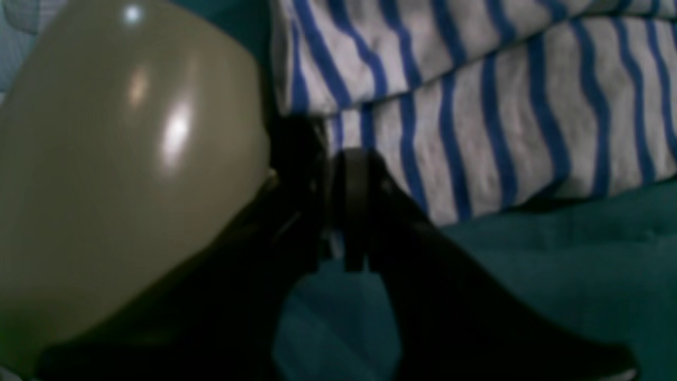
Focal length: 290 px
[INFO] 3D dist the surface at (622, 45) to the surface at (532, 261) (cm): 10.0
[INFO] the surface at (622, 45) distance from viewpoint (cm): 12.0
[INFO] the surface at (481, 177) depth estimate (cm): 12.9
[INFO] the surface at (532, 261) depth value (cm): 12.9
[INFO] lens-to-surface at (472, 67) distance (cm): 12.9
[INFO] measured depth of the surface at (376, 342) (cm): 13.9
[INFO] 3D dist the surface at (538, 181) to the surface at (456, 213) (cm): 3.7
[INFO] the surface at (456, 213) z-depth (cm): 13.3
